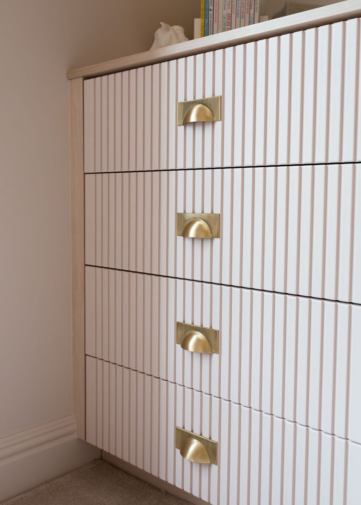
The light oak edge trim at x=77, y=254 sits 1.7 metres from the camera.
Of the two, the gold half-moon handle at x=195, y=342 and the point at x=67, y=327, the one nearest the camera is the gold half-moon handle at x=195, y=342.
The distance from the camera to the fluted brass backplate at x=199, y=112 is 1.4 metres.
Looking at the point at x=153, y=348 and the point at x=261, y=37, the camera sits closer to the point at x=261, y=37.
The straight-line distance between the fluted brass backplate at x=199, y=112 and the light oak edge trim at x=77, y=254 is 0.5 metres.
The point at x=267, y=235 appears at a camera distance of 1.3 metres.
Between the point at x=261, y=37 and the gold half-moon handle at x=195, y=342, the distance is 0.6 metres.
